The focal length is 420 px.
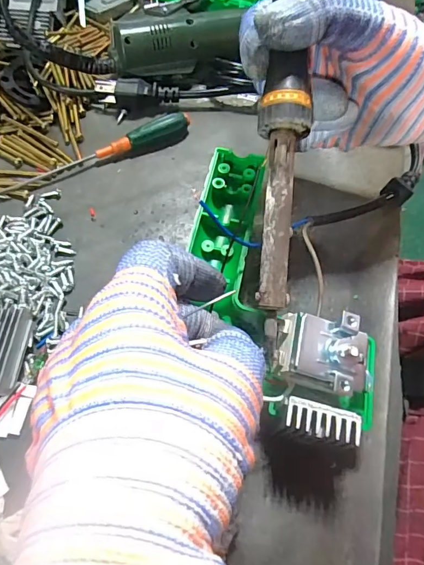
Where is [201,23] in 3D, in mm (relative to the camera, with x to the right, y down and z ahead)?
(-10, -213, 329)

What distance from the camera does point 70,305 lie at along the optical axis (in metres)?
0.251

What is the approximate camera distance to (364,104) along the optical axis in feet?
0.764

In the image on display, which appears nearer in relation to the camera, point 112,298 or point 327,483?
point 112,298

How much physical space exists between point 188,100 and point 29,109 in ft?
0.426

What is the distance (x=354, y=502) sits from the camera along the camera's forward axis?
0.718ft

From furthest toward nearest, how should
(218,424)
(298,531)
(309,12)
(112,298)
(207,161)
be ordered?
(207,161) → (298,531) → (309,12) → (112,298) → (218,424)

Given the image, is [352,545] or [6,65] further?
[6,65]

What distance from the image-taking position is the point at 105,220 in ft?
0.929

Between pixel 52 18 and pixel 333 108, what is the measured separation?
0.308 m

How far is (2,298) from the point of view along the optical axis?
241 mm

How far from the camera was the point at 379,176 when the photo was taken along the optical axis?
31.7cm

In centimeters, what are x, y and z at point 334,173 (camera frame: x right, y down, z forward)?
(8.8, -8.1, 31.4)

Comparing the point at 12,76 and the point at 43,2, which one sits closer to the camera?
the point at 12,76

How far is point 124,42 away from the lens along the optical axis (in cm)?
31.2

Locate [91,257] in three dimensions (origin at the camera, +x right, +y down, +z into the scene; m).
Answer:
(-0.080, -0.017, 0.270)

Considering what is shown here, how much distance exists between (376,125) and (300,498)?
200 mm

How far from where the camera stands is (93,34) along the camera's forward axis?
37.4cm

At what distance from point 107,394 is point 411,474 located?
0.936 feet

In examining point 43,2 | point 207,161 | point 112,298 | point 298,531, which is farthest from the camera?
point 43,2

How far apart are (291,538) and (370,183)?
230 mm

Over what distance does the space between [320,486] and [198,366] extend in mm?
129

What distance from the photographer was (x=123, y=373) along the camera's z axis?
0.388 feet
